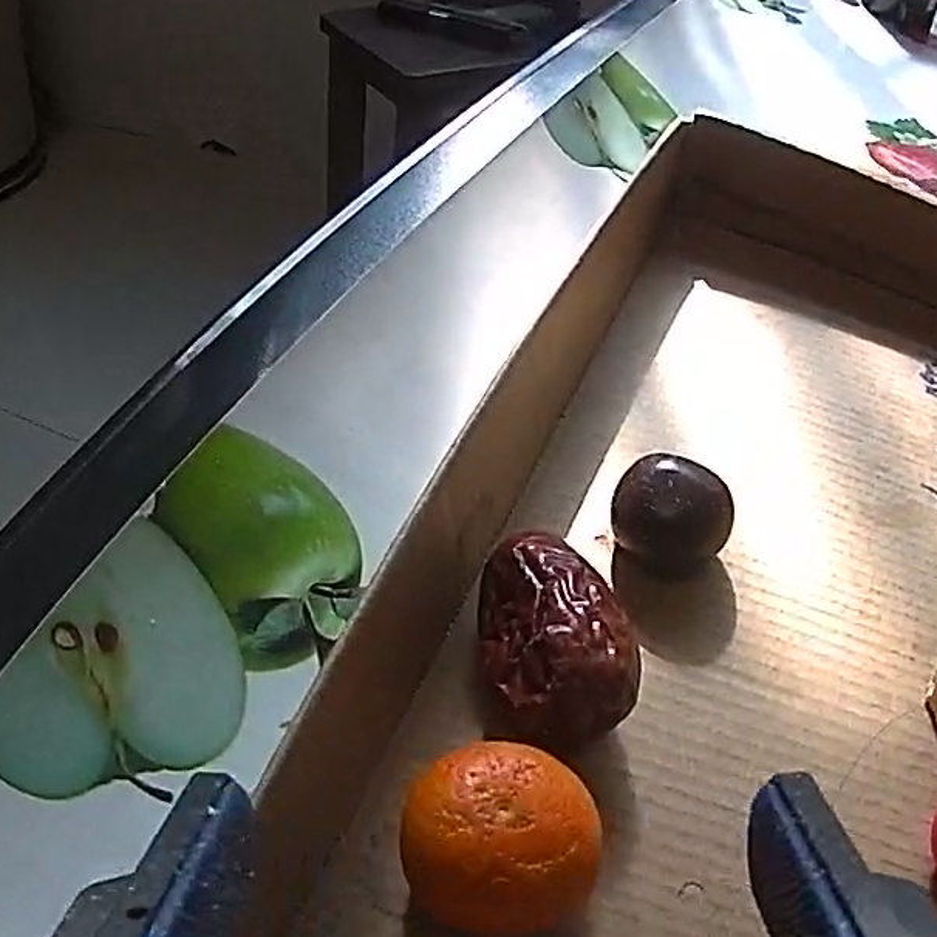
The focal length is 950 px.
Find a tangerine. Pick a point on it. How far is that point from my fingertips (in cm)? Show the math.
Where the fingertips would meet: at (502, 788), depth ≈ 13.1 cm
Tangerine: at (504, 827), depth ≈ 14.3 cm
Ahead = object depth − fingertip depth = 14.3 − 13.1 = 1.2 cm
Right of the fingertips ≈ 0.0 cm
Down from the fingertips ≈ 1.0 cm
Distance = √(ahead² + right² + down²) = √(1.2² + 0.0² + 1.0²) = 1.6 cm
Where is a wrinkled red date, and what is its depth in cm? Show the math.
Pixel: (555, 640)
Opposite edges: (498, 547), (604, 732)
Apparent span = √((604 − 498)² + (732 − 547)²) = 213 px
Real span ≈ 4.1 cm
Depth = focal length × real span / apparent span = 950 × 4.1 / 213 = 18.3 cm
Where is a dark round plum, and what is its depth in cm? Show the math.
Pixel: (667, 500)
Opposite edges: (611, 513), (733, 513)
Apparent span = 733 − 611 = 122 px
Real span ≈ 2.7 cm
Depth = focal length × real span / apparent span = 950 × 2.7 / 122 = 21.0 cm
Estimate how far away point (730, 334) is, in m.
0.27
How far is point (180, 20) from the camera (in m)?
1.52
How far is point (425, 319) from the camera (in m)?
0.23
